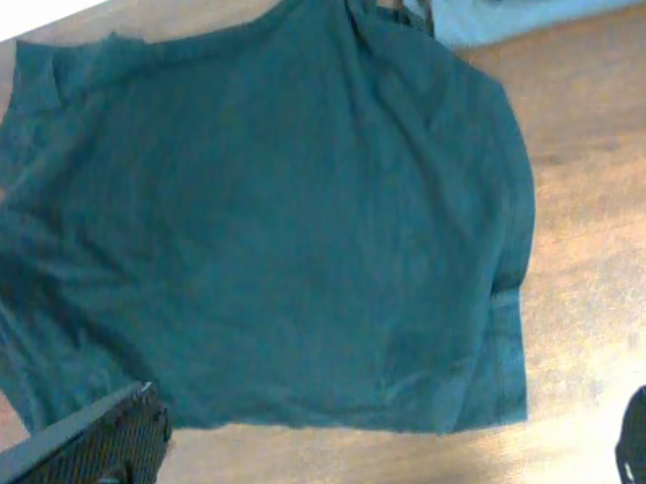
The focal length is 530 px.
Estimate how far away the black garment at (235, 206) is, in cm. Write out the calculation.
True size ≈ 44.9 cm
Endpoints: (234, 419), (236, 25)
Size in pixels = √((236 - 234)² + (419 - 25)²) = 394 px
Depth = focal length × true size / size in pixels = 530 × 44.9 / 394 = 60.4 cm
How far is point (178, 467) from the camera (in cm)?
50.6
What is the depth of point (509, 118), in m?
0.529
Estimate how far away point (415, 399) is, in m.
0.457
